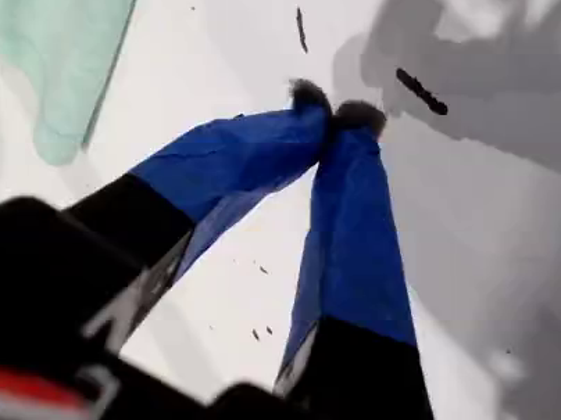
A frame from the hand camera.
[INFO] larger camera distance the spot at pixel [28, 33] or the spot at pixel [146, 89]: The spot at pixel [28, 33]
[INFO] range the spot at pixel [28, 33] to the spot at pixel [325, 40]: 8.1 inches
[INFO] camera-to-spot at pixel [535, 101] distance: 5.7 inches
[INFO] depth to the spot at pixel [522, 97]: 5.8 inches
